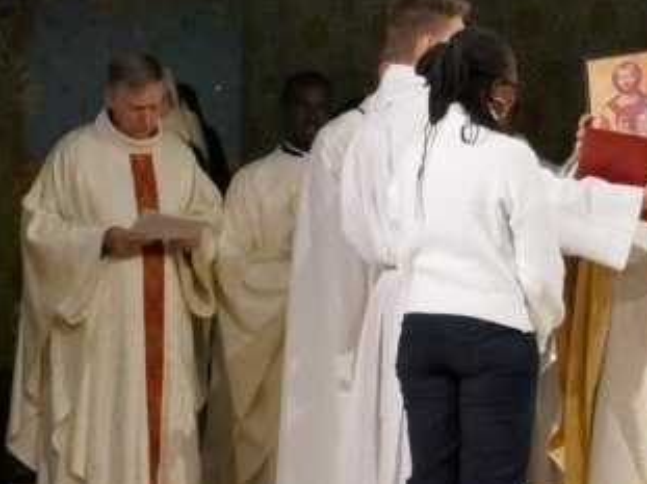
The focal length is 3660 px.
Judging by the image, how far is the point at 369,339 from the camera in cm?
977

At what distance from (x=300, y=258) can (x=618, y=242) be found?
1.37m

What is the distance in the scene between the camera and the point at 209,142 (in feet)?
41.8

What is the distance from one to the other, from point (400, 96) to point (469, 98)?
0.86m

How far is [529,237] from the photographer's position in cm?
882

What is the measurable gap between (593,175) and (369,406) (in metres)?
0.98

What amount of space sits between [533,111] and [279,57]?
1.28 metres

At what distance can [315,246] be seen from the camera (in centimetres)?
1020

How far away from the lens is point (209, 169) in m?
12.5

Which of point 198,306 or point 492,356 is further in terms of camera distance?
point 198,306

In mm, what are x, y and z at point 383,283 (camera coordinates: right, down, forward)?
(161, 111, 9761)

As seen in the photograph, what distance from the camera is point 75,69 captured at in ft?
55.8

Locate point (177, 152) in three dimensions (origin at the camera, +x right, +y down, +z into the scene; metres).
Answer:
(-0.46, -0.28, 11.48)

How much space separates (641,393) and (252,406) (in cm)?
228

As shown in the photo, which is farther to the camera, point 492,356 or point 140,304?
point 140,304

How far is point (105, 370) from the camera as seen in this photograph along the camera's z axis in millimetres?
11264

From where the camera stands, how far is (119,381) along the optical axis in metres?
11.3

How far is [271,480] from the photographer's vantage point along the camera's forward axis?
11682mm

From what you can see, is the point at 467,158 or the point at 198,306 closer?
the point at 467,158

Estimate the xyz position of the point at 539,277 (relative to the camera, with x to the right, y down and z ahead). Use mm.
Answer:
(519, 85, 8810)

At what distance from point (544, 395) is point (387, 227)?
1.52 meters
